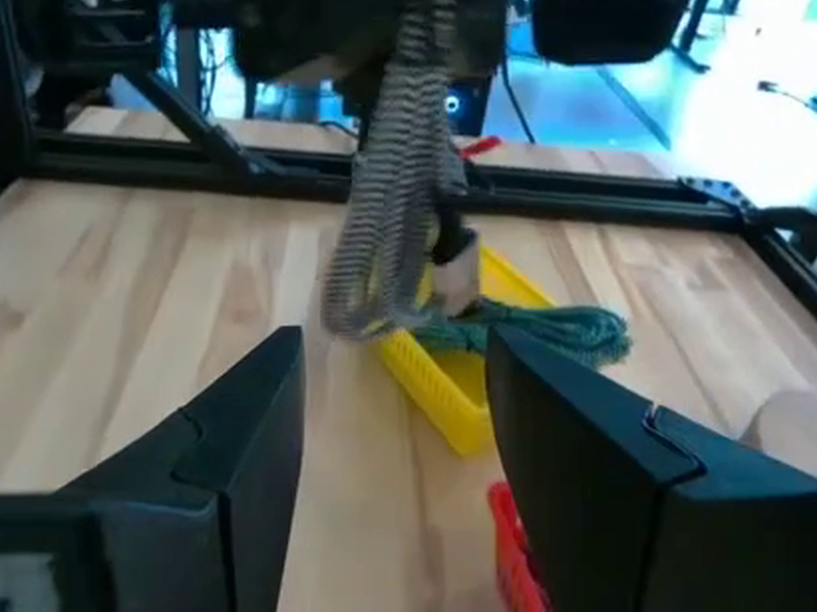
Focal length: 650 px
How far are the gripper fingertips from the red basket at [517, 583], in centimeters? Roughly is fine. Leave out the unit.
22
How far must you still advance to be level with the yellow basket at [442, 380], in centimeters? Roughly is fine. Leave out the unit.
23
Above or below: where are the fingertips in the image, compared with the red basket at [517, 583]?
above
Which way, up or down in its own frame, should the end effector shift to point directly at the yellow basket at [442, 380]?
down
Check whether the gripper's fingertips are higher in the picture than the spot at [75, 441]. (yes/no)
yes
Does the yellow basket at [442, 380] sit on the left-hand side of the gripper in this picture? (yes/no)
no
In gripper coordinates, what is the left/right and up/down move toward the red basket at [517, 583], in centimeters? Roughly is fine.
right 6, down 17
